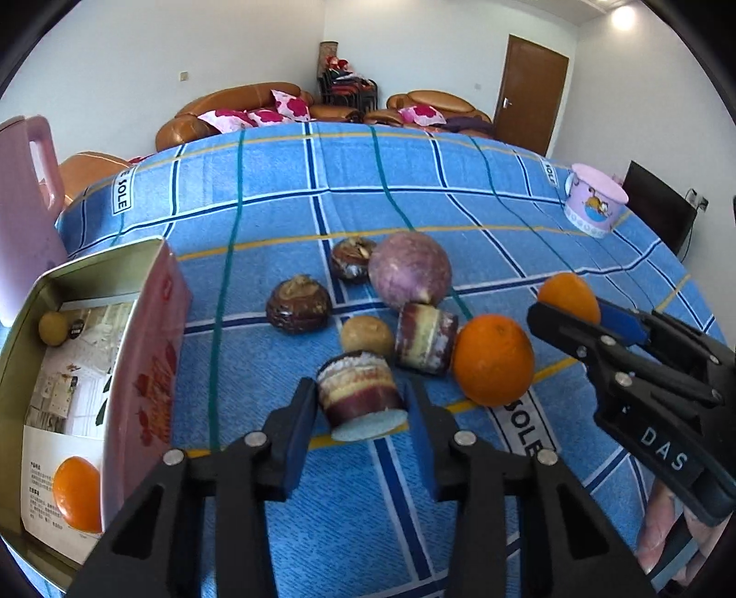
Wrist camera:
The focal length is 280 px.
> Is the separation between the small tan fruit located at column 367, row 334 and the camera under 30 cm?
yes
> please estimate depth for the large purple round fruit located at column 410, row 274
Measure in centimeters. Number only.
14.2
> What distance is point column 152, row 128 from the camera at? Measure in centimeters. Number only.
138.2
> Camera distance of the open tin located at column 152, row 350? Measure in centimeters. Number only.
10.7
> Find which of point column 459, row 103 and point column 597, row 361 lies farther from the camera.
point column 459, row 103
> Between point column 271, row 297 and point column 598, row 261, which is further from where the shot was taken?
point column 598, row 261
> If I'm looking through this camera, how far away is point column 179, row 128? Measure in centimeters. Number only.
143.0
